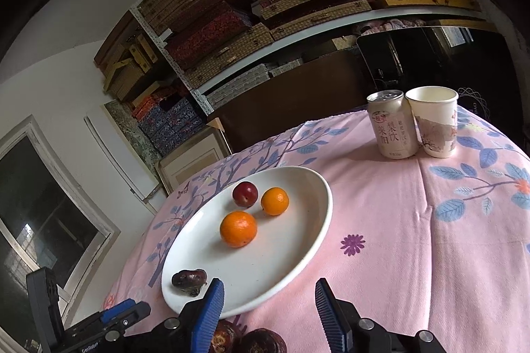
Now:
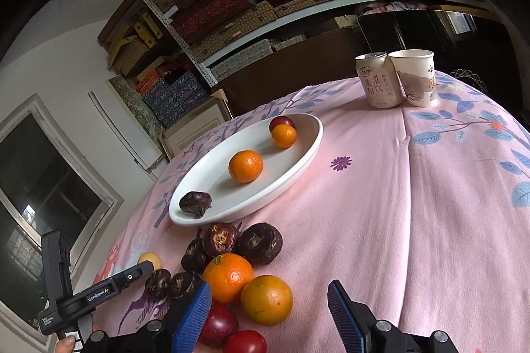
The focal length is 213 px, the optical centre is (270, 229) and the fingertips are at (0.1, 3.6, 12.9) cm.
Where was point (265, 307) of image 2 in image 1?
out of view
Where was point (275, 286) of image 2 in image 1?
out of view
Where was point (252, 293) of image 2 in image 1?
out of view
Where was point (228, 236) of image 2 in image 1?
[227, 338]
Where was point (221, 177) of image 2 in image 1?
[214, 237]
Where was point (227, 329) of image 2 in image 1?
out of view
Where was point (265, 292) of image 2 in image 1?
out of view
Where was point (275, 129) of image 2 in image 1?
[266, 197]
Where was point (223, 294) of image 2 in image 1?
out of view
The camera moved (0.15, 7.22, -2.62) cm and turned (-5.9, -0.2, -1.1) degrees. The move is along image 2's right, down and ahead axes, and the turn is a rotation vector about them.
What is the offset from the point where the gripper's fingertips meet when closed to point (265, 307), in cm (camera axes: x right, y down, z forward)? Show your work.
In image 1: out of view, so can't triangulate
Depth ≈ 13.1 cm
Right of the camera ≈ -0.3 cm
Down from the camera ≈ 5.0 cm
Offset = (right, down, depth) - fingertips = (-0.3, 5.0, 13.1) - (0.1, 3.6, 12.9) = (-0.4, 1.4, 0.2) cm
Between the fingers? maybe
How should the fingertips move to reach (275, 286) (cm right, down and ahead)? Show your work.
In image 1: out of view, so can't triangulate
Depth ≈ 13.7 cm
Right of the camera = (x - centre x) * depth / focal length = (275 - 270) * 13.7 / 213 = 0.3 cm
Down from the camera = (y - centre y) * depth / focal length = (286 - 229) * 13.7 / 213 = 3.7 cm
Offset = (right, down, depth) - fingertips = (0.3, 3.7, 13.7) - (0.1, 3.6, 12.9) = (0.2, 0.1, 0.8) cm
Between the fingers? maybe
